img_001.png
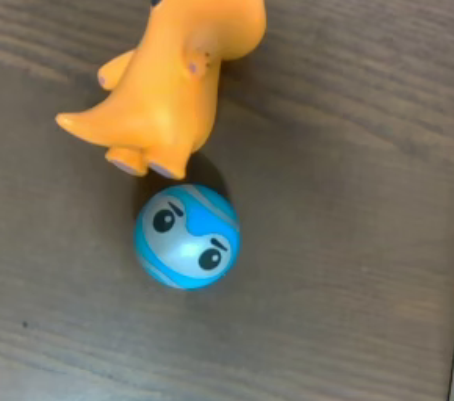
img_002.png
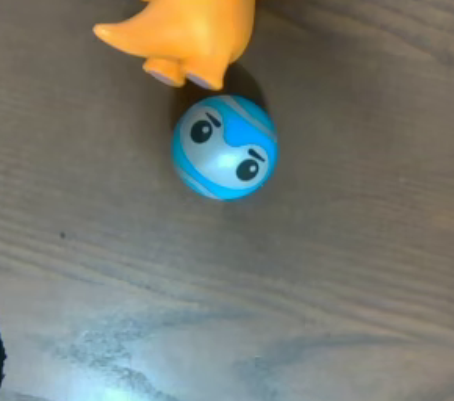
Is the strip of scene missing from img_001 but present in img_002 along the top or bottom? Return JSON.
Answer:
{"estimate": "bottom"}
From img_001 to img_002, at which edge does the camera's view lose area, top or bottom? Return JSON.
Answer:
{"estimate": "top"}
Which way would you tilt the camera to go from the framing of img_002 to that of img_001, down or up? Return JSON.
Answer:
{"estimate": "up"}
